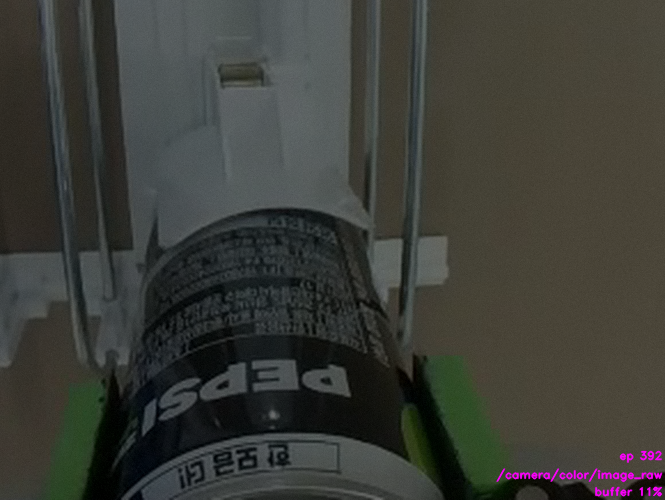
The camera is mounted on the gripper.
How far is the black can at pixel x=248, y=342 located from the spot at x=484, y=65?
The estimated distance from the spot at x=484, y=65 to the black can at pixel x=248, y=342 is 0.144 meters.
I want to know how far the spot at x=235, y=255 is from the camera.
The spot at x=235, y=255 lies at roughly 0.152 meters from the camera.
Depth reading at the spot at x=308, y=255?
The distance from the camera to the spot at x=308, y=255 is 0.153 meters.
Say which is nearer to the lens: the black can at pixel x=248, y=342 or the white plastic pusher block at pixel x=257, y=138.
Of the black can at pixel x=248, y=342 and the white plastic pusher block at pixel x=257, y=138, nearest the camera position is the black can.
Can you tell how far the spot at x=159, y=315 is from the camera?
The spot at x=159, y=315 appears at a camera distance of 0.145 meters.
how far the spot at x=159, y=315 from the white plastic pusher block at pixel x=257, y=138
The vector from the spot at x=159, y=315 to the white plastic pusher block at pixel x=257, y=138 has a length of 0.056 meters.
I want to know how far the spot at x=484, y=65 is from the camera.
From the viewpoint of this photo, the spot at x=484, y=65 is 0.240 meters away.
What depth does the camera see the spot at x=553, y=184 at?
The depth of the spot at x=553, y=184 is 0.261 meters.
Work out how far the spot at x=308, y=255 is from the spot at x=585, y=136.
From the spot at x=308, y=255 to the spot at x=585, y=136 it is 0.138 meters.
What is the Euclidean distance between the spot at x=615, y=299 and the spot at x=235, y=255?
The real-world distance between the spot at x=615, y=299 and the spot at x=235, y=255 is approximately 0.180 meters.
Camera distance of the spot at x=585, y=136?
From the lens, the spot at x=585, y=136 is about 0.255 meters away.
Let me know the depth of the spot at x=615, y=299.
The depth at the spot at x=615, y=299 is 0.286 meters.
